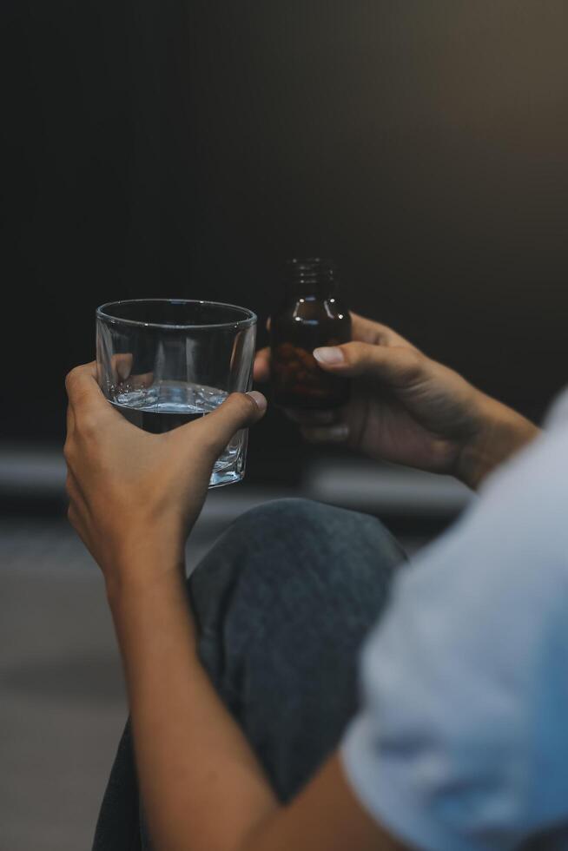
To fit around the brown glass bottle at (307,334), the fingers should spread 47 mm.
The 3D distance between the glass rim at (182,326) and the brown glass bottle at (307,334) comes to 149 mm.
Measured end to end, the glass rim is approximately 83 mm.
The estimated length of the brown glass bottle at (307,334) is 88 mm.
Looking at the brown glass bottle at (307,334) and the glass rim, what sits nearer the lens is the glass rim.
